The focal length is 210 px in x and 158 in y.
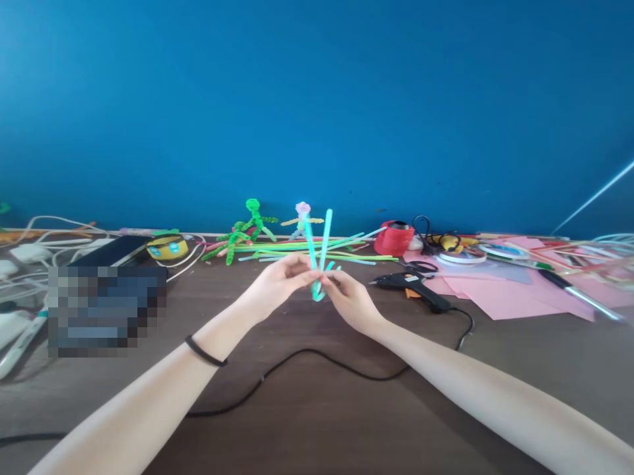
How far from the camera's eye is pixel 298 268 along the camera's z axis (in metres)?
0.27

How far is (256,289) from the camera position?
0.23 metres

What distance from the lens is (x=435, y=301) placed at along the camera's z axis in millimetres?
339

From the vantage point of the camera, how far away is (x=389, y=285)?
374 millimetres

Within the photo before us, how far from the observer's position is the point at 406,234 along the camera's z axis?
0.43 m

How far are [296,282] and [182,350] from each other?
134mm

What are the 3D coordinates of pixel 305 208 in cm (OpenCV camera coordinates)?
(-2.5, -8.1, 44.1)

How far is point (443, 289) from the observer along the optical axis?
1.254 ft

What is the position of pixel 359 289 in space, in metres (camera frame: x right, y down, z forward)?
(0.059, 0.097, 0.295)

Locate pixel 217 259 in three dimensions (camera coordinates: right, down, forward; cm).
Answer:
(-20.4, 6.1, 42.4)

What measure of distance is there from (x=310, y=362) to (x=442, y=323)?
212 millimetres

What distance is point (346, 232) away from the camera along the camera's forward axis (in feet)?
5.07

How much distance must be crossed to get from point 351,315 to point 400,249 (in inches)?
9.54

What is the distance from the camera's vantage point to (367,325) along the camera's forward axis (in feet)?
0.89

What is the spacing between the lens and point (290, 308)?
1.073 ft
